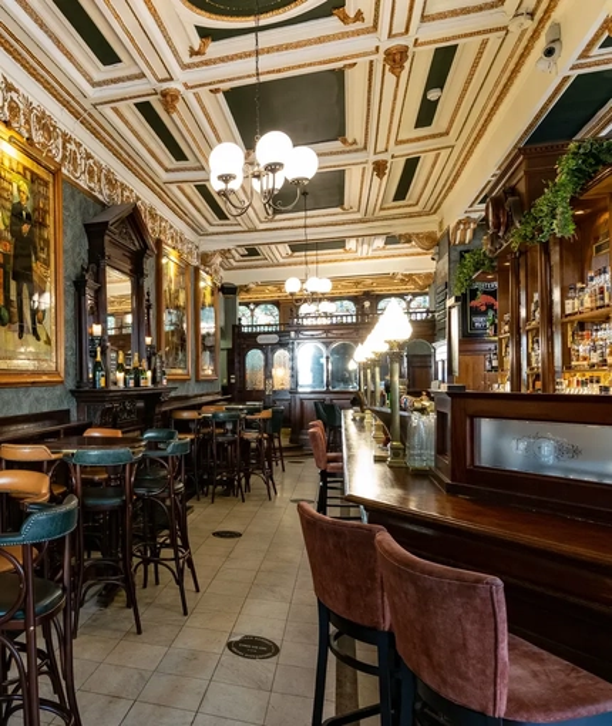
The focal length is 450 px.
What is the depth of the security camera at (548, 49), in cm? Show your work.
Opposite edges: (558, 22), (543, 71)
Real size ~ 38.8 cm
Size in the image = sqrt((558 - 543)**2 + (71 - 22)**2) = 51 px
Depth = focal length * real size / size in the image = 450 * 38.8 / 51 = 342.4 cm
